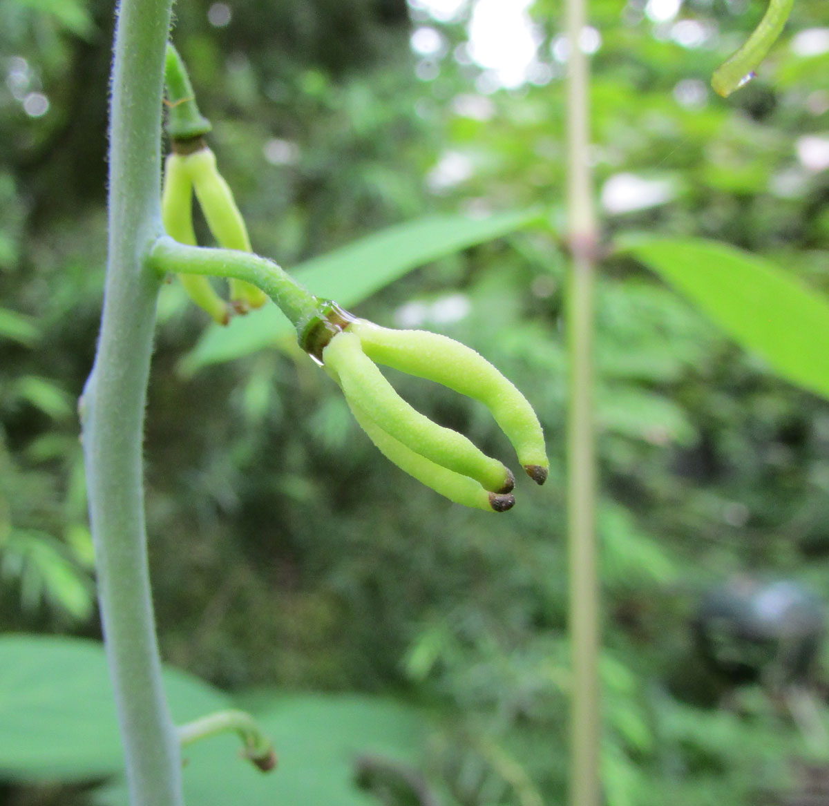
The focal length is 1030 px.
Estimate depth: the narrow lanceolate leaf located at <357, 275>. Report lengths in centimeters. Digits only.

17.5

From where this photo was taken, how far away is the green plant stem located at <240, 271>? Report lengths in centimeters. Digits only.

8.8

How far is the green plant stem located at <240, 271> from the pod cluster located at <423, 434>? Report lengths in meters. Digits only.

0.022

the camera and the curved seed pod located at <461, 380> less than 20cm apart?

Yes

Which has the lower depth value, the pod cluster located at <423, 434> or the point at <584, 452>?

pod cluster located at <423, 434>

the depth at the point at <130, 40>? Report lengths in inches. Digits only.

3.6

